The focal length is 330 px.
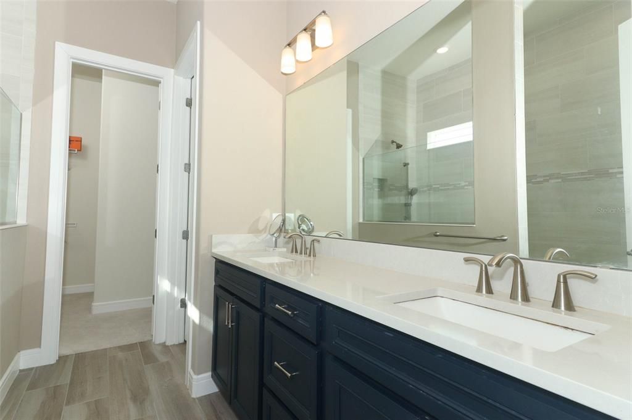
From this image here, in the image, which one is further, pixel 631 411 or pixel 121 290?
pixel 121 290

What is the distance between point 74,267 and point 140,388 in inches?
124

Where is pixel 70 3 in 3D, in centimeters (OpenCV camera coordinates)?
(-186, -156, 247)

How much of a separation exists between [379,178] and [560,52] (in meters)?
0.86

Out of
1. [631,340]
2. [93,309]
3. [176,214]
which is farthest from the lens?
[93,309]

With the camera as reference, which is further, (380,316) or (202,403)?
(202,403)

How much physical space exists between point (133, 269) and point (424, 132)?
142 inches

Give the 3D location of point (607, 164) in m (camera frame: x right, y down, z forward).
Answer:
(0.79, -0.12, 0.88)

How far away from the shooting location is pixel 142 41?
2738 mm

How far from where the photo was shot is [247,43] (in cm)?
230

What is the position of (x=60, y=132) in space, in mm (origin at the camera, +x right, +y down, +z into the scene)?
(-1881, -573, 2406)

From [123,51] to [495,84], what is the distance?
2.80 m

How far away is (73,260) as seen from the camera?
4.36 meters

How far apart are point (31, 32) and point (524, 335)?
132 inches

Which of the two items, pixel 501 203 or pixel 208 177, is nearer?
pixel 501 203

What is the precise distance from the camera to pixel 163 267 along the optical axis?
271 centimetres

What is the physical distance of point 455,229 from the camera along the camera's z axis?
1267mm

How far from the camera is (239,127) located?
2.25 meters

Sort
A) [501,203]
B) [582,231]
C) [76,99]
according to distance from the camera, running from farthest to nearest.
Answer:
[76,99] → [501,203] → [582,231]

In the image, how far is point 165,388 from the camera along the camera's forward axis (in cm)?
208

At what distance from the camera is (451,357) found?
0.67m

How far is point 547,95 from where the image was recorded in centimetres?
101

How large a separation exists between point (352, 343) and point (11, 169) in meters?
2.51
